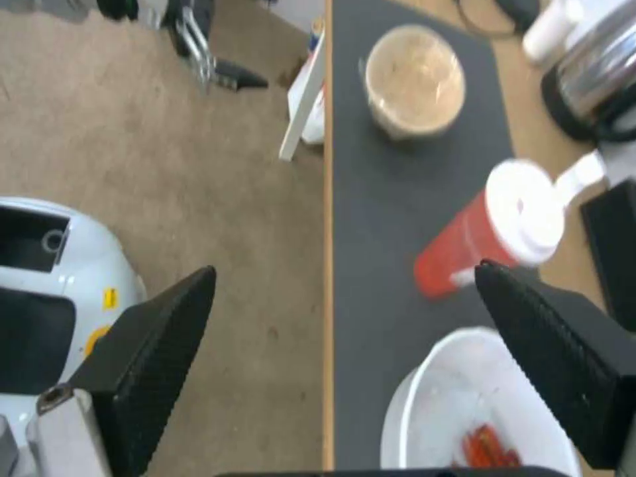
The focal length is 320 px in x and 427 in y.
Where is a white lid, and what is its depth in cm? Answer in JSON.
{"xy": [528, 211], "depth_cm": 32.3}
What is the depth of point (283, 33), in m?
1.687
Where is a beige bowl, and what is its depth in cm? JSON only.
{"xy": [414, 79], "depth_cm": 57.3}
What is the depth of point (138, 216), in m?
1.168
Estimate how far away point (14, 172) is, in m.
1.090
